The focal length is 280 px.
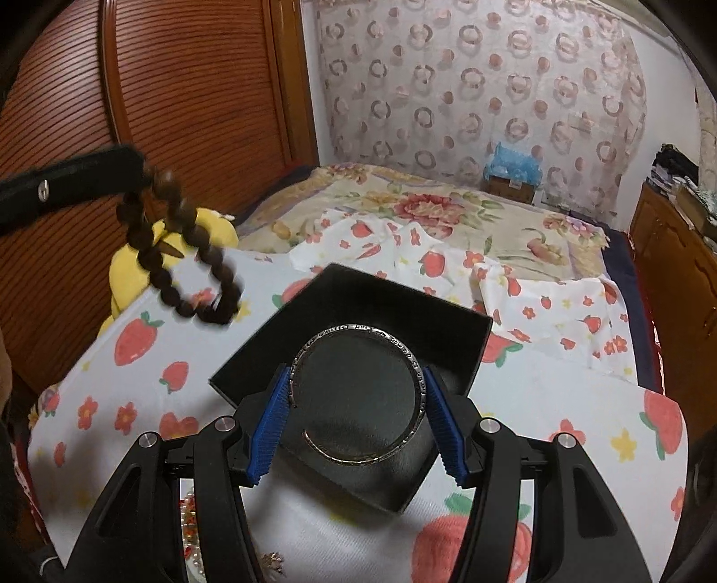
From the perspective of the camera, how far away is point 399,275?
683mm

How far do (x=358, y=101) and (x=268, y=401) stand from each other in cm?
216.4

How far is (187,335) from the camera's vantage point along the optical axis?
0.248 metres

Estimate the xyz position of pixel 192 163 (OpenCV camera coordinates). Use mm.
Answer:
(-562, -475, 731)

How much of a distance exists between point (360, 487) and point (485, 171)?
1.935 meters

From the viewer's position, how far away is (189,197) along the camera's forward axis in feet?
2.533

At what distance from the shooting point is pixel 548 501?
0.046 meters

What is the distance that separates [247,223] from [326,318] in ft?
2.671

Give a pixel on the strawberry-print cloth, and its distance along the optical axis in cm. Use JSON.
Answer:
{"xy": [560, 404], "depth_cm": 16.0}

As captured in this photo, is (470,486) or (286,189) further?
(286,189)

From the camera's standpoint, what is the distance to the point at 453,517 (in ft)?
0.400

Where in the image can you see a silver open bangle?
(395, 354)

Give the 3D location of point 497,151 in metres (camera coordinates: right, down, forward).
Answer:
(0.925, -1.004, 1.462)

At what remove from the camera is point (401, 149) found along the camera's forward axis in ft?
5.825

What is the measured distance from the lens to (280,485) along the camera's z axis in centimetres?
14.6

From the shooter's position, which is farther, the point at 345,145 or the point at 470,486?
the point at 345,145

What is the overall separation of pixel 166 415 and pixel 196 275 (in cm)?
20.3

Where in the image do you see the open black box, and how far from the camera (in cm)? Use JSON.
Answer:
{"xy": [457, 323], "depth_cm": 17.2}

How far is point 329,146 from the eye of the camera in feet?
6.634

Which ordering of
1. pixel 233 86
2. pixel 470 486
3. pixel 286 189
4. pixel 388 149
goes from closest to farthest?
1. pixel 470 486
2. pixel 233 86
3. pixel 286 189
4. pixel 388 149
